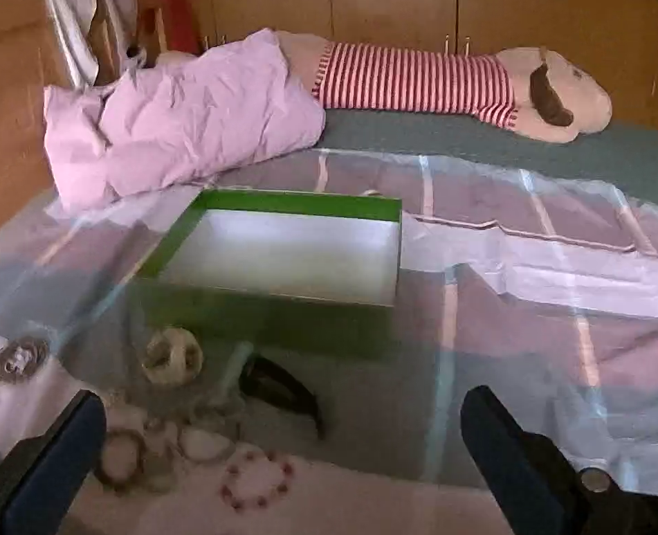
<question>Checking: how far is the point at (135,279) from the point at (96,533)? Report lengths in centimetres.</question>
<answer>approx. 25.8 cm</answer>
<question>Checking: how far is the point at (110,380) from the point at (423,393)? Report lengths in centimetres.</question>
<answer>approx. 31.6 cm</answer>
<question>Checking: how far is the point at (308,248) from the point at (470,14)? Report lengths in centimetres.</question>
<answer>approx. 98.8 cm</answer>
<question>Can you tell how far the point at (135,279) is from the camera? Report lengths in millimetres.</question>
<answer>approx. 412 mm</answer>
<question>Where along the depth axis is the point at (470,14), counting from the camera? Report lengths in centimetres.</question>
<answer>approx. 105.6 cm</answer>
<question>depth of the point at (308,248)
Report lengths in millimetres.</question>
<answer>approx. 567 mm</answer>
